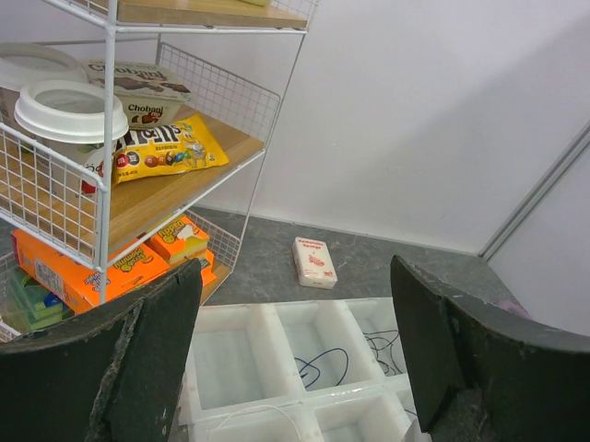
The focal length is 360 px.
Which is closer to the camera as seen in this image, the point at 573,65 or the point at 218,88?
the point at 218,88

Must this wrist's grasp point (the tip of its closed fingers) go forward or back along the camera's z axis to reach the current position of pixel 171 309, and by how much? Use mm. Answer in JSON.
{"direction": "back", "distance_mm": 36}

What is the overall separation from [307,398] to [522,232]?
0.844 m

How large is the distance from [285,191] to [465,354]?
0.733m

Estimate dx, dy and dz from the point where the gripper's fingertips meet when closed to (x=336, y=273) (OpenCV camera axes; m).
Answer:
(0.076, 0.085, 0.590)

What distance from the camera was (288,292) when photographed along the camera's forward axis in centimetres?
64.8

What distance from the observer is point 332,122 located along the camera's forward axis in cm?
73.0

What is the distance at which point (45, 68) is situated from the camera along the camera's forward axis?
0.977 feet

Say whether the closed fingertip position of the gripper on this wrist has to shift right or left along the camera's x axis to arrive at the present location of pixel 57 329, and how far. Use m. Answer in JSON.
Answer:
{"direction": "left", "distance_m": 0.052}

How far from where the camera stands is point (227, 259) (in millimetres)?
659

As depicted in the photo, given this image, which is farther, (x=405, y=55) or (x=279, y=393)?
(x=405, y=55)

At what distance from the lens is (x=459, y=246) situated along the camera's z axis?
102.6cm

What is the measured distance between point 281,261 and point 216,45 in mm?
402

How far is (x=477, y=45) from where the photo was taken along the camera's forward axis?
68.8 cm

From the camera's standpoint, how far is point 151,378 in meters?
0.099

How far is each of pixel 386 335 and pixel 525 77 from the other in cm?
60.7

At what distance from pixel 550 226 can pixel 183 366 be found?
1036mm

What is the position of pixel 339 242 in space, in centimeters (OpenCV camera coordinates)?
(8.9, 4.7, 83.0)

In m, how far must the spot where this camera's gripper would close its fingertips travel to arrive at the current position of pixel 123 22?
0.149

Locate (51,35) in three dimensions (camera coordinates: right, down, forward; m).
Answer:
(-0.392, -0.293, 0.562)

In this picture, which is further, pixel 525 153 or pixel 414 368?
pixel 525 153

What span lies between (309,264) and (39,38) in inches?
22.71

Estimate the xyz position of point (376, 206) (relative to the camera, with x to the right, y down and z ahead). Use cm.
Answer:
(18.4, -3.7, 88.1)

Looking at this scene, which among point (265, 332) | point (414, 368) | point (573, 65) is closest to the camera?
point (414, 368)

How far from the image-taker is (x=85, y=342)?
0.070 m

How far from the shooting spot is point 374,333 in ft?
2.066

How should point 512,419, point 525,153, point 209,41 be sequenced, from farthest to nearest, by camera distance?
point 525,153 > point 209,41 > point 512,419
